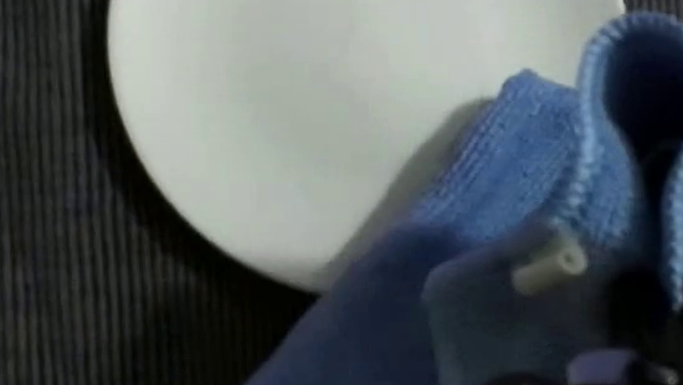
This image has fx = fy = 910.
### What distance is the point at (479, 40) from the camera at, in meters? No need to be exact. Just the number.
0.26

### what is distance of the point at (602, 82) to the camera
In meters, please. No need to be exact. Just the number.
0.15

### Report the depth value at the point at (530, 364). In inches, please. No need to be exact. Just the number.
6

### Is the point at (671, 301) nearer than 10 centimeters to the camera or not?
nope

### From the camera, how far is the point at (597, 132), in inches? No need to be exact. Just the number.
6

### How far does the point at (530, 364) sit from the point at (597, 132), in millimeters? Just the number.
45

